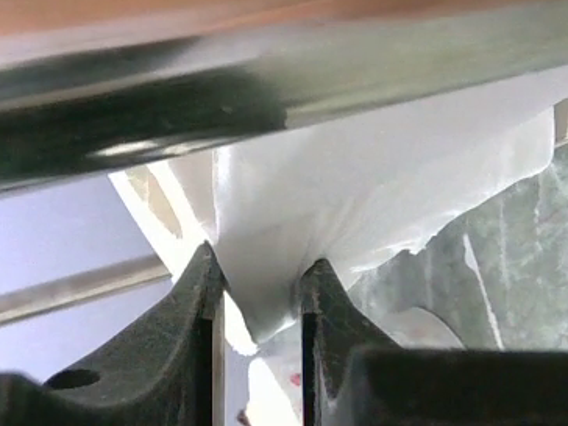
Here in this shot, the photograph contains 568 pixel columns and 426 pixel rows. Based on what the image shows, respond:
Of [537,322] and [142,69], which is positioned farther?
[537,322]

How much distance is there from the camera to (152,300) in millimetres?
805

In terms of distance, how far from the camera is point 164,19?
65 millimetres

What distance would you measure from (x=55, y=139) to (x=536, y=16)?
6.1cm

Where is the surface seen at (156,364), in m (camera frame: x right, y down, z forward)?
(-0.017, 0.020, 0.082)

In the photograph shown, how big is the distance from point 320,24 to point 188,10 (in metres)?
0.01

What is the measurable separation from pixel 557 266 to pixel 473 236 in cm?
6.0

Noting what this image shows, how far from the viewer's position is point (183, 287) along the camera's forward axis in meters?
0.12

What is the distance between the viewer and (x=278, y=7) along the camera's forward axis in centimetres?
6.9

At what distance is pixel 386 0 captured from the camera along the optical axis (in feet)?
0.24

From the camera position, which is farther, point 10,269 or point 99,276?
point 10,269

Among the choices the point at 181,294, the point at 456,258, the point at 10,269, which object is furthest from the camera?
the point at 10,269

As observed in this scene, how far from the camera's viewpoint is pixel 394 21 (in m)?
0.07

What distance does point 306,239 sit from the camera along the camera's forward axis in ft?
0.42

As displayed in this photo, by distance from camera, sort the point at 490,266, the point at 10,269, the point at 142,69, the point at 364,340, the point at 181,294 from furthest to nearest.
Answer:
the point at 10,269 > the point at 490,266 > the point at 181,294 > the point at 364,340 > the point at 142,69

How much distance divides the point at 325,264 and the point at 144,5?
8.1cm

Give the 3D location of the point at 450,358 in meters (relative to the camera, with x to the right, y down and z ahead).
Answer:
(0.011, 0.010, 0.042)

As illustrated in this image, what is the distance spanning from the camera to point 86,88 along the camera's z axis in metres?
0.06

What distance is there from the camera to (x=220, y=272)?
128mm

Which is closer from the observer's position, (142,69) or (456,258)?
(142,69)

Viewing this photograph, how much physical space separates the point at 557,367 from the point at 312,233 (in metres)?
0.09

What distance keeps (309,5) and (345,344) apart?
0.159 ft

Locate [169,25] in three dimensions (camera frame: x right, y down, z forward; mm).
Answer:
(-12, -20, 66)
